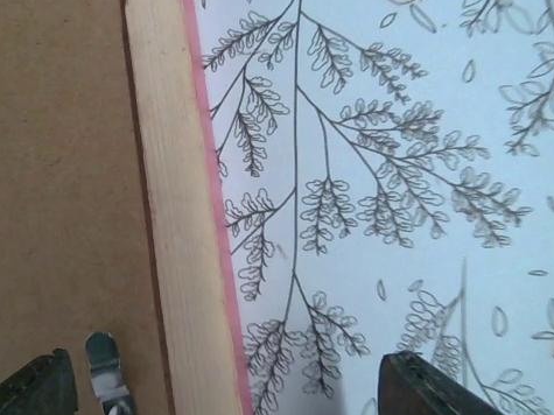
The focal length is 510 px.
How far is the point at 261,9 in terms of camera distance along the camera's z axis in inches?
5.28

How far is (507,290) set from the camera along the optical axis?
0.412 ft

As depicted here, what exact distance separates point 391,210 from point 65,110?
3.44 inches

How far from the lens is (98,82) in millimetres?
128

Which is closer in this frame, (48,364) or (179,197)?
(48,364)

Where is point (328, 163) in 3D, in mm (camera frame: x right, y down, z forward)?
(12, -11, 130)

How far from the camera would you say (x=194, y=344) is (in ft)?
0.40

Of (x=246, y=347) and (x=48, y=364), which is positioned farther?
(x=246, y=347)

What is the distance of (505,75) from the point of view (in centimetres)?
13.1

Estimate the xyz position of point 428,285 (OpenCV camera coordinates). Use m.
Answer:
(0.036, 0.019, 0.126)

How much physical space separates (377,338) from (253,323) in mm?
30

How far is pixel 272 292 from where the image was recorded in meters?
0.13

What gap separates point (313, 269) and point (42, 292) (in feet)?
0.22

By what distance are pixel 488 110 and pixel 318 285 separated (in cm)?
6.0

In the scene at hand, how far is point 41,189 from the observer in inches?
4.90

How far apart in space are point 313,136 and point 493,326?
0.06m

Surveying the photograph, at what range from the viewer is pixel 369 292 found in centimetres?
12.6

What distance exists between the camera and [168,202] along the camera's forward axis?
0.406 feet

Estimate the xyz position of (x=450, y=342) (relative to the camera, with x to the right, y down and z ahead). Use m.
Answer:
(0.040, 0.032, 0.125)

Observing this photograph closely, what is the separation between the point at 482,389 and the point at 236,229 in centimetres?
6.9
